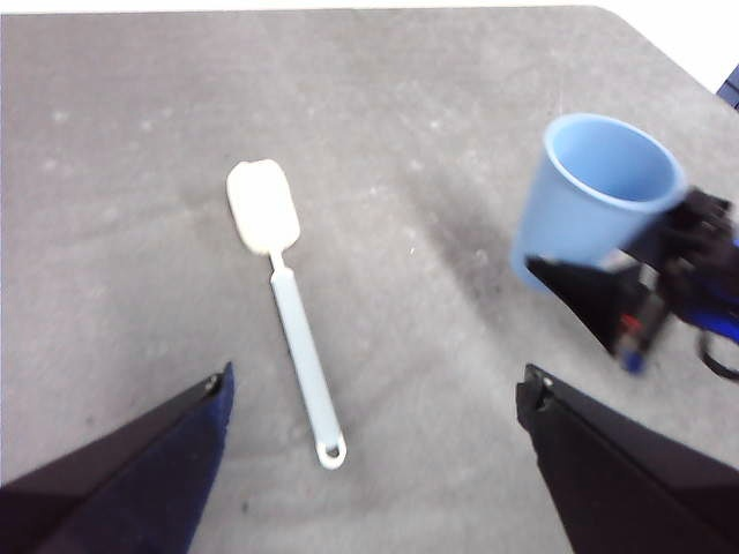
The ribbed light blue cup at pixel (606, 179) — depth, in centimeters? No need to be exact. 38 cm.
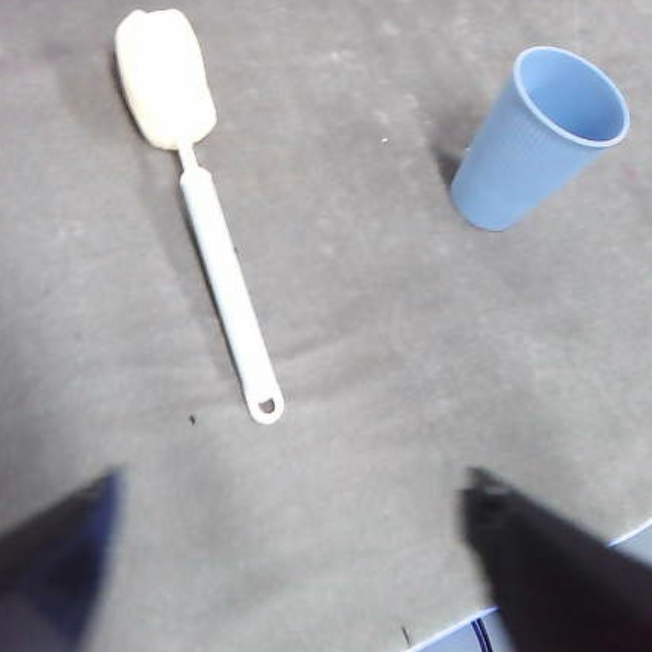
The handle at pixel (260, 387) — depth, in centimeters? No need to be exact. 38 cm.
